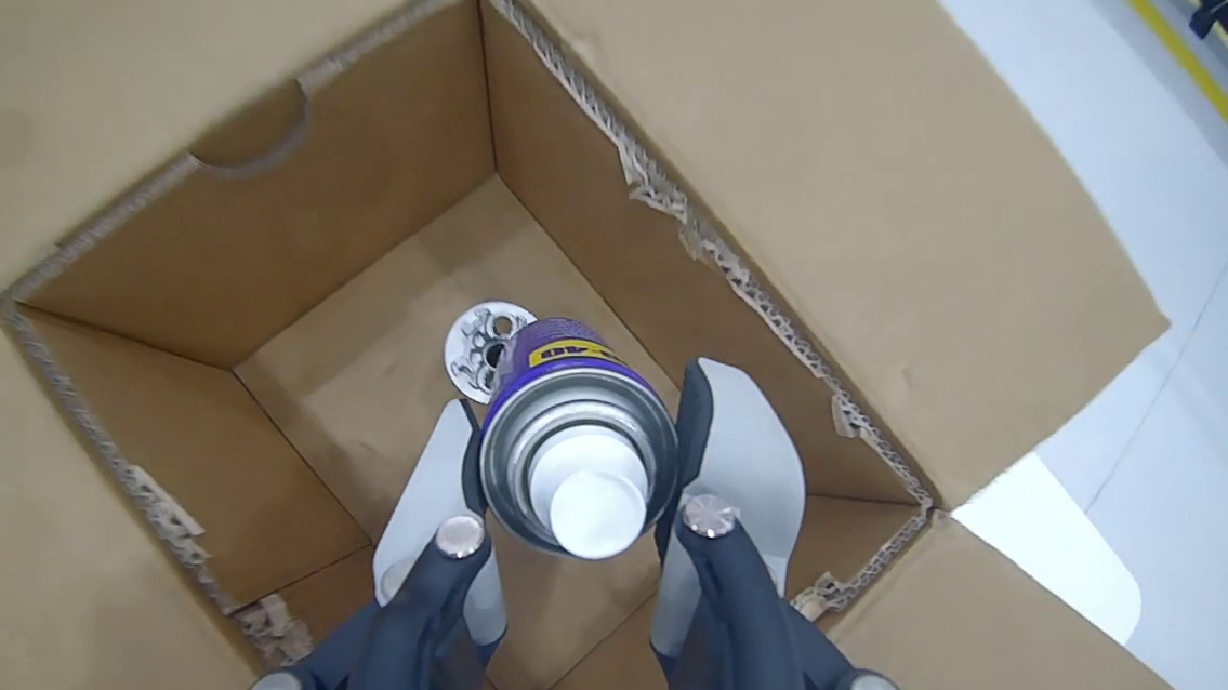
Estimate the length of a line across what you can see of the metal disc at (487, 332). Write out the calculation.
Actual span ~ 5.6 cm
Edge pixels: (455, 387), (506, 301)
Apparent span = sqrt((506 - 455)**2 + (387 - 301)**2) = 100 px
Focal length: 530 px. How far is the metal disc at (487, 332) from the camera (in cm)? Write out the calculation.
Depth = focal length * actual span / apparent span = 530 * 5.6 / 100 = 29.7 cm
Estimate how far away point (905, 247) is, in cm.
20.3
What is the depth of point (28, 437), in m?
0.174
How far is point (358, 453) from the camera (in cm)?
33.3
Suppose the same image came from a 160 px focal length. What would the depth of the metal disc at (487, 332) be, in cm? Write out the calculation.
Depth = focal length * actual span / apparent span = 160 * 5.6 / 100 = 9.0 cm
